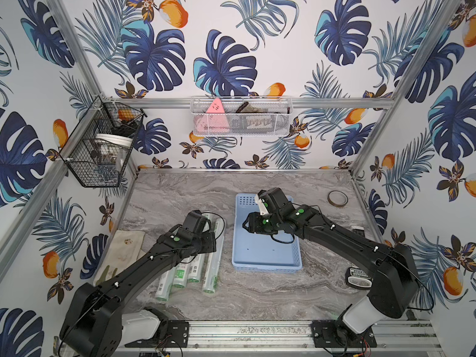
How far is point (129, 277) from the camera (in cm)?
47.8
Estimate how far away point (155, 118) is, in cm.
103.8
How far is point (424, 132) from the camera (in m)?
0.815
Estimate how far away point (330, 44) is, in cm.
80.2
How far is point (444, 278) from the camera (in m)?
0.732
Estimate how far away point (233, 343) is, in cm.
74.9
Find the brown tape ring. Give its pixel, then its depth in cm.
(333, 203), 110.2 cm
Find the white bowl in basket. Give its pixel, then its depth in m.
(121, 140), 0.816 m
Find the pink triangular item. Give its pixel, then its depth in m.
(216, 106), 0.900 m
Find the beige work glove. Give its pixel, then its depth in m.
(125, 245), 0.966 m
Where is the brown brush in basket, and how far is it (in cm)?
(245, 107), 92.3 cm
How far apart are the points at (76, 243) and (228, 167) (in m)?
0.772
